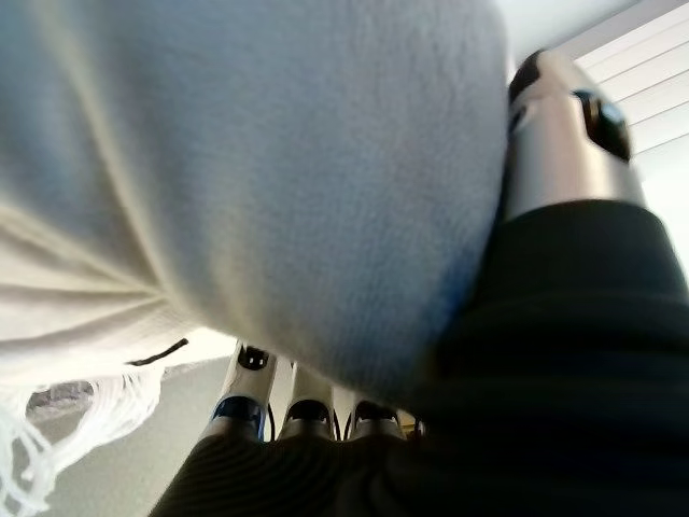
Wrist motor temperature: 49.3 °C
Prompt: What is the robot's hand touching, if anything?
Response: It seems to be touching a soft, pale grey piece of fabric.

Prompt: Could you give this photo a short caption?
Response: A robotic hand with black and silver fingers grasps soft, pale fabric in a bright room.

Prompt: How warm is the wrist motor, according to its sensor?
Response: 49.3 °C

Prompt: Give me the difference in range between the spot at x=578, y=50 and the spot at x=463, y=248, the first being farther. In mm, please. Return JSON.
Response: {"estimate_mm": 840}

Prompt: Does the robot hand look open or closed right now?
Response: It looks partly closed, with the fingers and thumb curled around soft material.

